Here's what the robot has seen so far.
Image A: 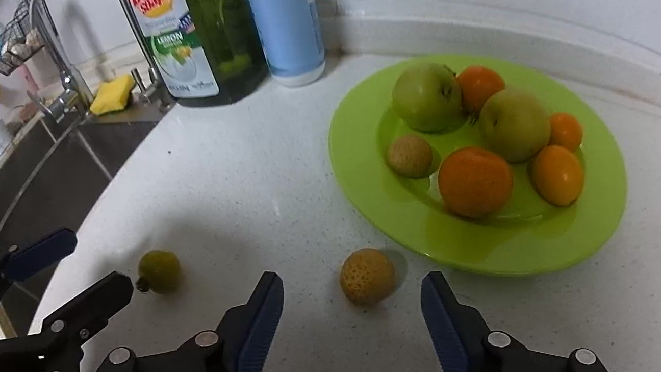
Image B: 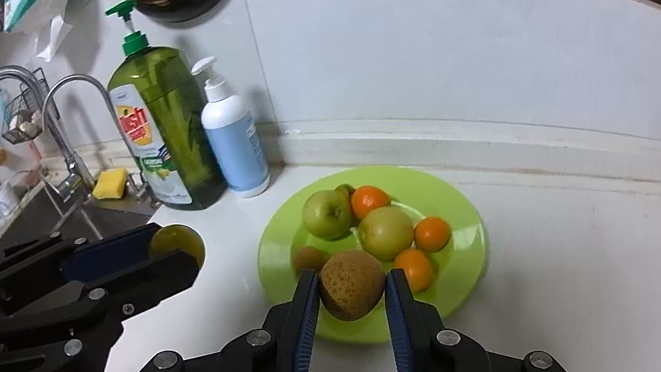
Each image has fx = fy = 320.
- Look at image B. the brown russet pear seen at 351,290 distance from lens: 11.0 cm.
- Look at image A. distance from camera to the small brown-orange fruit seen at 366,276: 14.3 cm.
